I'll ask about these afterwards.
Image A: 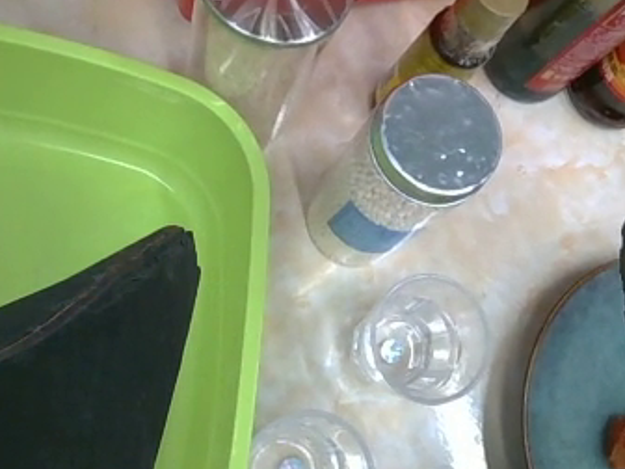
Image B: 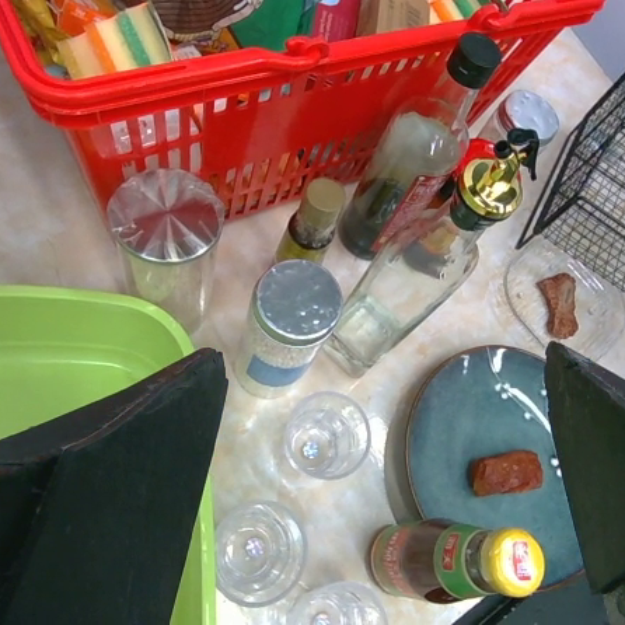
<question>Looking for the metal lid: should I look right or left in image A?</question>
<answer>right</answer>
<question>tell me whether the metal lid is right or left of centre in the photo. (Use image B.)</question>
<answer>left</answer>
